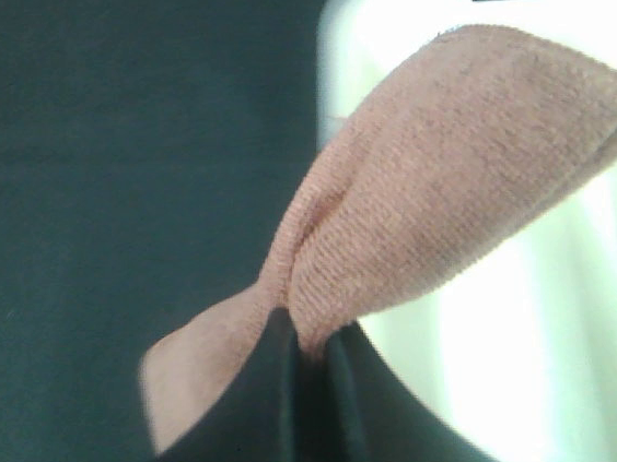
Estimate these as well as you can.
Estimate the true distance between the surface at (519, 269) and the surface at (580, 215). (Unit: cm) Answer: Approximately 7 centimeters.
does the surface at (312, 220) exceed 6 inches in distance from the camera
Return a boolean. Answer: False
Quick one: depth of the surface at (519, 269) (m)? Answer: Approximately 0.44 meters.
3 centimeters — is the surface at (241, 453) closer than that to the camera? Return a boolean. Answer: False
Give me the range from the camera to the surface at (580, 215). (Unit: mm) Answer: Approximately 447 millimeters.
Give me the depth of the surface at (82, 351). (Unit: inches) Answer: Approximately 18 inches.
